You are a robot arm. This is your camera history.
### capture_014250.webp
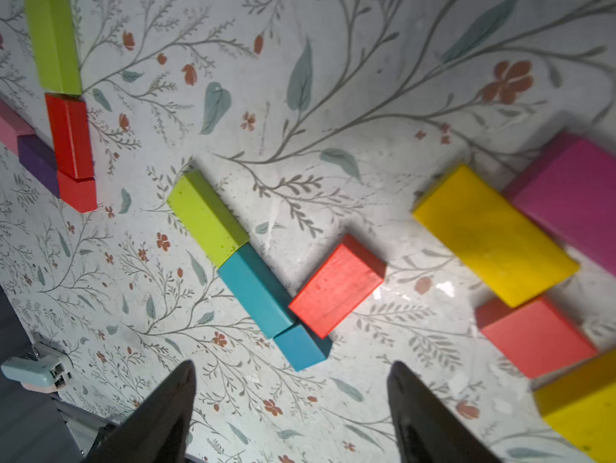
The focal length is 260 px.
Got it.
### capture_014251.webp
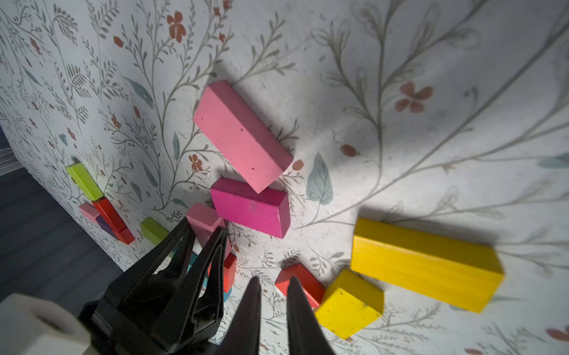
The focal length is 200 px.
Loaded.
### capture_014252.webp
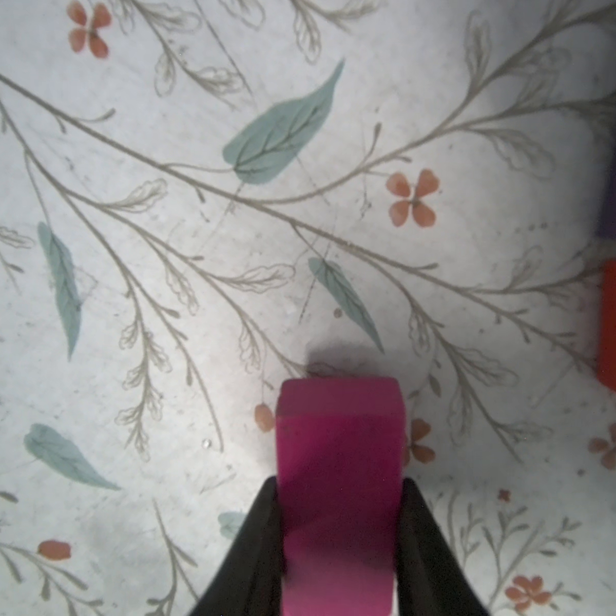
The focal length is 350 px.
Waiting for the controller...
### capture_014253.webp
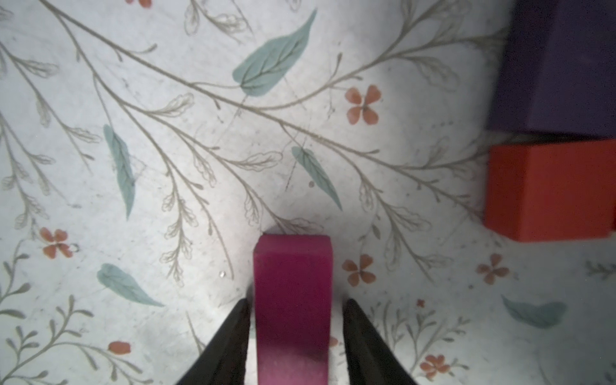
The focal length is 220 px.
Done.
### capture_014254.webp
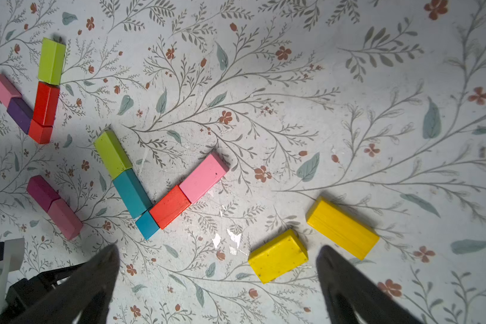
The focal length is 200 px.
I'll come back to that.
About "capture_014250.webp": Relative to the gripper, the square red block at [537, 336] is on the right.
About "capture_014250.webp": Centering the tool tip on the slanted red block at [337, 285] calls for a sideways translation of 2.3 cm to the right.
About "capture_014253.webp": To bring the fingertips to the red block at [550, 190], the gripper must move 7.6 cm to the right, 5.8 cm up and 0.3 cm back.
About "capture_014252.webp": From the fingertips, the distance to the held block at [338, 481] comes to 2.1 cm.
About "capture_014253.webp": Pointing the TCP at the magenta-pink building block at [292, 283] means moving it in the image up.
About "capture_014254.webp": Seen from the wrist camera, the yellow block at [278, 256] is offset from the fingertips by 6.4 cm to the right.
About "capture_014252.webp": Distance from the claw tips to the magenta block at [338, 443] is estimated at 2.8 cm.
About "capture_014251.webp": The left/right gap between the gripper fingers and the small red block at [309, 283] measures 2.7 cm to the right.
